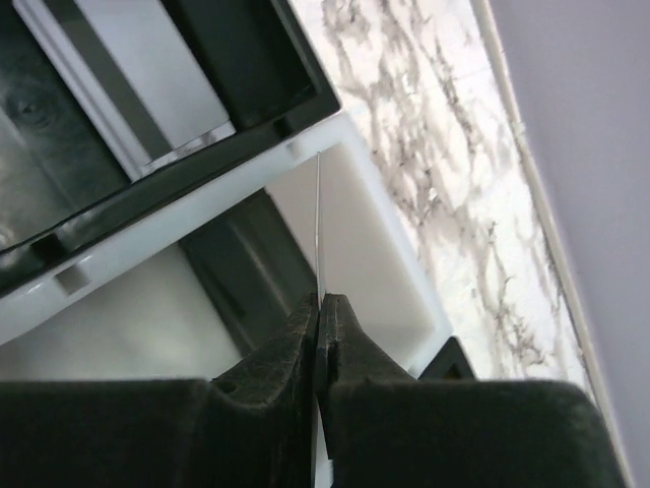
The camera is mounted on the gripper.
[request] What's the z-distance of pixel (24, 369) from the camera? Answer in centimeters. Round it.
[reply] 18
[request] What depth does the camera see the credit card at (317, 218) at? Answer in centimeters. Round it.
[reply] 22
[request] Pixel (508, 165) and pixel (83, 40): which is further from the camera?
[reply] pixel (508, 165)
